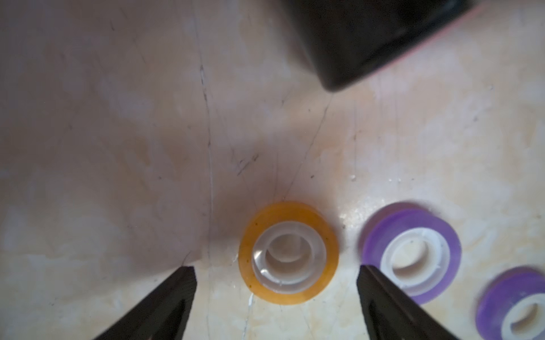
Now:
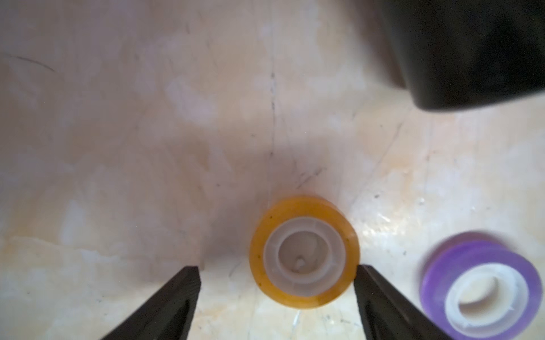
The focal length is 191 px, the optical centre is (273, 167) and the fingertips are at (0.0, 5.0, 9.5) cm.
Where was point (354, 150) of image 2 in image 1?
[286, 135]
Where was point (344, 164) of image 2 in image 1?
[279, 149]
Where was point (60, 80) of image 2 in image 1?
out of view
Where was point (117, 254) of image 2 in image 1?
[64, 255]
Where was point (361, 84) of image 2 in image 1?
[286, 71]
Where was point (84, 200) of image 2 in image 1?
[22, 204]
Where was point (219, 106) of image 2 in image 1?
[152, 101]
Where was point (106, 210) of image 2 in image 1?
[48, 212]
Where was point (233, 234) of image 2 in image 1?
[180, 223]
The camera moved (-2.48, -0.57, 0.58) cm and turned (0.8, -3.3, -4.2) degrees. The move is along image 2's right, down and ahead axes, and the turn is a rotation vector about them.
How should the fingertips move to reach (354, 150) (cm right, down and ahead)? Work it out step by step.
In image 1: (286, 135)
Lens distortion: small
Corrected for the turn = (286, 135) rotated by (-0.8, 3.3, 4.2) degrees = (299, 139)
Disparity in x = 299 - 354 = -55 px
Pixels from centre = 299 - 273 = 26 px
Depth = (focal length * move right - pixels from centre * move ahead) / disparity = (191 * (-2.48) - 26 * 0.58) / (-55) = (-473.68 - 15.08) / (-55) = -488.76 / (-55) = 8.9 cm
Right of the camera = (x - centre x) * depth / focal length = (354 - 273) * 8.9 / 191 = 3.8 cm
Down from the camera = (y - centre y) * depth / focal length = (150 - 167) * 8.9 / 191 = -0.8 cm
Offset = (right, down, depth) - fingertips = (3.8, -0.8, 8.9) - (0.0, 5.0, 9.5) = (3.8, -5.8, -0.6) cm
Is that point where the fingertips would close? no
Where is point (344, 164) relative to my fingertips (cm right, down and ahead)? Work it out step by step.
In image 1: (279, 149)
Lens distortion: small
Corrected for the turn = (279, 149) rotated by (-0.8, 3.3, 4.2) degrees = (291, 153)
Disparity in x = 291 - 344 = -53 px
Pixels from centre = 291 - 273 = 18 px
Depth = (focal length * move right - pixels from centre * move ahead) / disparity = (191 * (-2.48) - 18 * 0.58) / (-53) = (-473.68 - 10.44) / (-53) = -484.12 / (-53) = 9.1 cm
Right of the camera = (x - centre x) * depth / focal length = (344 - 273) * 9.1 / 191 = 3.4 cm
Down from the camera = (y - centre y) * depth / focal length = (164 - 167) * 9.1 / 191 = -0.1 cm
Offset = (right, down, depth) - fingertips = (3.4, -0.1, 9.1) - (0.0, 5.0, 9.5) = (3.4, -5.1, -0.4) cm
Is that point where the fingertips would close? no
